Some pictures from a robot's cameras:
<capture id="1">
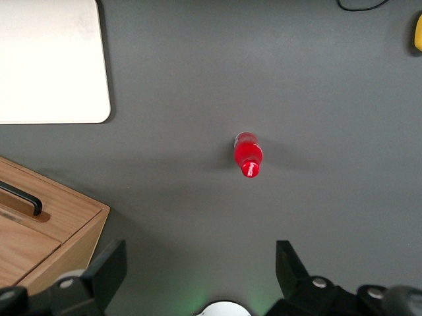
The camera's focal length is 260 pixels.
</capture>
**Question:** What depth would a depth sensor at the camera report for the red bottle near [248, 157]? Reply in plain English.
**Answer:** Its depth is about 413mm.

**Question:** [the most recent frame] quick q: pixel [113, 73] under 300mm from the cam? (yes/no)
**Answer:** No.

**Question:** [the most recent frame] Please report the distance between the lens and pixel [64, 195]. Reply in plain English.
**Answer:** 605mm.

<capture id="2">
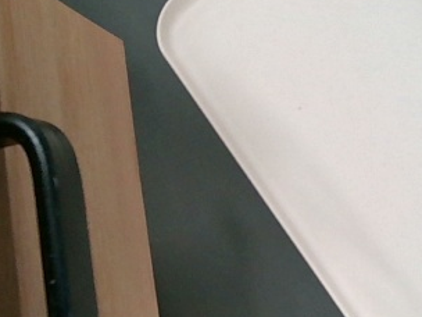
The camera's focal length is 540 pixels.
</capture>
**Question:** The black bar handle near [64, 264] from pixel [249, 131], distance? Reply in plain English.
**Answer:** approx 290mm

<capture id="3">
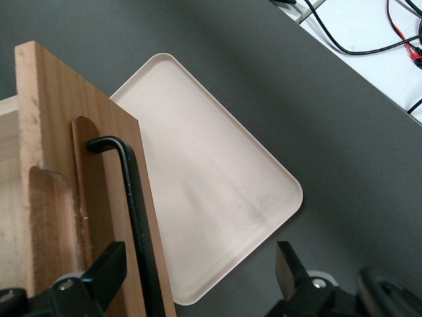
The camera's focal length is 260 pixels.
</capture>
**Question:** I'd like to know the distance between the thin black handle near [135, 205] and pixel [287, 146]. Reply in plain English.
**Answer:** Just about 300mm.

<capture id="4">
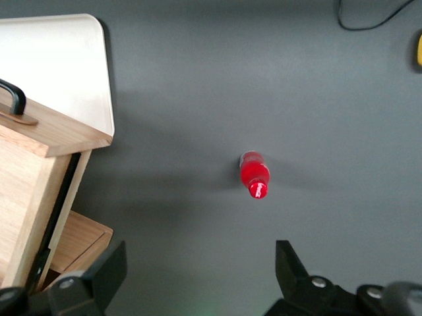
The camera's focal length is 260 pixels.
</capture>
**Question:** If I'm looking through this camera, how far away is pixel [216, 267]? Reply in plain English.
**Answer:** It's about 627mm away.

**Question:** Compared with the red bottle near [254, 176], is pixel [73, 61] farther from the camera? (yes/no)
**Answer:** Yes.

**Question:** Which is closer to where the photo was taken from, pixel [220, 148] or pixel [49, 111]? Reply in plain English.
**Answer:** Pixel [49, 111] is in front.

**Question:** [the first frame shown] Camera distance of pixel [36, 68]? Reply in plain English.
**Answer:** Its depth is about 559mm.

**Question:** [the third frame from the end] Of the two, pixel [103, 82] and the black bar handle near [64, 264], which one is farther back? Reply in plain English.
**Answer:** Looks like pixel [103, 82].

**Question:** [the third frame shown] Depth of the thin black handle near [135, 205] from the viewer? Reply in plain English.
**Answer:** Around 166mm.

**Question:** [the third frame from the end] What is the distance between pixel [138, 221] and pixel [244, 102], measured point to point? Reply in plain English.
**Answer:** Around 169mm, point to point.

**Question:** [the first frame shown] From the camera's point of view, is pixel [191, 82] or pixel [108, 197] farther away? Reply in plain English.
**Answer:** Pixel [108, 197] is further away.

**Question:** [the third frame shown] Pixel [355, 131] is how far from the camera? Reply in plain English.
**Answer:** I'd say 389mm.

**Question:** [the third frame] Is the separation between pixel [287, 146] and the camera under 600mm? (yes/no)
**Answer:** Yes.

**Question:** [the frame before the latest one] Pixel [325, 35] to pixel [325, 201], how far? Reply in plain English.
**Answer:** roughly 284mm

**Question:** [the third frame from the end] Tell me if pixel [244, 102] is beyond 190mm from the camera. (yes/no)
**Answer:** Yes.

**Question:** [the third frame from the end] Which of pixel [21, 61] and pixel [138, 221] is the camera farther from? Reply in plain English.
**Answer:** Pixel [138, 221] sits farther back.

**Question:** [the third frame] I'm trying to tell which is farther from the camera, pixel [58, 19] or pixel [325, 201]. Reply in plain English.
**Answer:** Pixel [58, 19], by depth.

